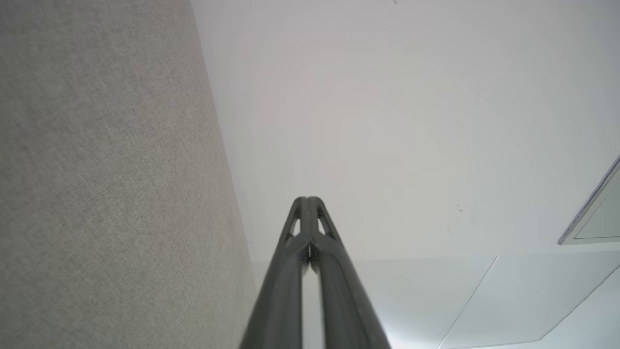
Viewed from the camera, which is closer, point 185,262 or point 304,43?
point 185,262

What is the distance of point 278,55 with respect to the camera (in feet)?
1.66

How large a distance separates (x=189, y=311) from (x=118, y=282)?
12.3 centimetres

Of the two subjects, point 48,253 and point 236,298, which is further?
point 236,298

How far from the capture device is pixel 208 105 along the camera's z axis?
35.3 cm

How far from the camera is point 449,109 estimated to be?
52.4cm

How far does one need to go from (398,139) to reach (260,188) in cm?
39.8

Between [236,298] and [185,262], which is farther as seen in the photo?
[236,298]

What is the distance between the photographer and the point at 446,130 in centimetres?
55.1

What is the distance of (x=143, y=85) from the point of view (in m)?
0.21

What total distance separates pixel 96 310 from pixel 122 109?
145 millimetres

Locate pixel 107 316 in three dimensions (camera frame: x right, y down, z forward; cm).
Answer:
(-14.5, 11.0, 16.5)

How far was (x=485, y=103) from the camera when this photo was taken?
19.87 inches

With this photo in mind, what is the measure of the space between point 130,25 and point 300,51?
356 mm

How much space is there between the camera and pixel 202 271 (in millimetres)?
299

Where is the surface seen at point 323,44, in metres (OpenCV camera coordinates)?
(0.030, -0.246, 0.493)

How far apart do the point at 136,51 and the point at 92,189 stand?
121mm

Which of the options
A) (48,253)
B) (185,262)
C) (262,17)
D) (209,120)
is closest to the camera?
(48,253)

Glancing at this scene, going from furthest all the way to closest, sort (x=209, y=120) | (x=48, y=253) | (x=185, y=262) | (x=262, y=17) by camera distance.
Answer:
(x=262, y=17) → (x=209, y=120) → (x=185, y=262) → (x=48, y=253)

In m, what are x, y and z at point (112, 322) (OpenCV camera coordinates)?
(-0.145, 0.117, 0.168)

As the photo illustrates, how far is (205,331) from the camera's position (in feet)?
1.00

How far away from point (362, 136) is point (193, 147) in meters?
0.40

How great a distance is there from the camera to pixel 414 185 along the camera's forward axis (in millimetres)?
645
